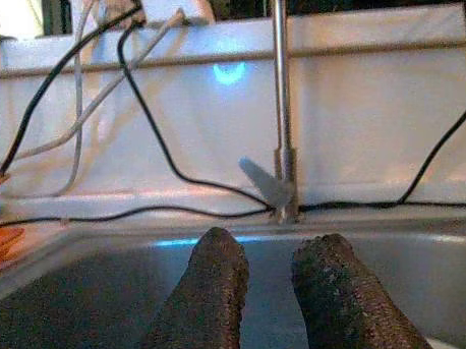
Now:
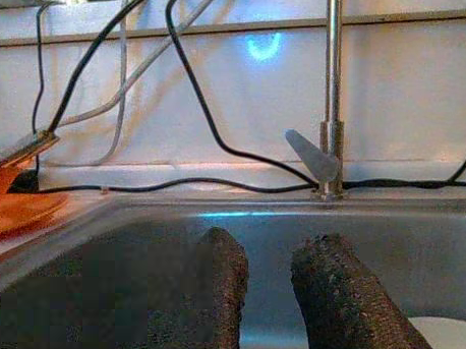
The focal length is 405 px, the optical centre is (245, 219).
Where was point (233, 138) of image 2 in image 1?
[190, 167]
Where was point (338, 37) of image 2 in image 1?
[285, 68]
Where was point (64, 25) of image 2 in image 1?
[19, 60]
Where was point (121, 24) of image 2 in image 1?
[75, 59]
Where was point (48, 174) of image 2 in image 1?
[6, 206]
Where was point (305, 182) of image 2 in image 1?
[262, 207]
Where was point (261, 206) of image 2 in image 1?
hidden
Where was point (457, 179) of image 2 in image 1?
[407, 199]
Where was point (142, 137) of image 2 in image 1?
[101, 168]
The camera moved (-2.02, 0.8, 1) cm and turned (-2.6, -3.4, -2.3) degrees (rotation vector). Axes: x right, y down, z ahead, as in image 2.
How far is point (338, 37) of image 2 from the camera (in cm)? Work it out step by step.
In image 1: (285, 68)
Lens distortion: small
With the camera's turn undone = (285, 68) rotated by (2.6, 3.4, 2.3) degrees = (317, 48)
Parallax in x = 317 - 338 = -21 px
Pixels from centre = 317 - 245 = 72 px
Depth = (focal length * move right - pixels from centre * move ahead) / parallax = (405 * (-2.02) - 72 * 1) / (-21) = (-818.1 - 72) / (-21) = -890.1 / (-21) = 42.4 cm
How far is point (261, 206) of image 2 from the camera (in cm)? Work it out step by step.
In image 1: hidden, so can't triangulate
Depth ≈ 45.8 cm
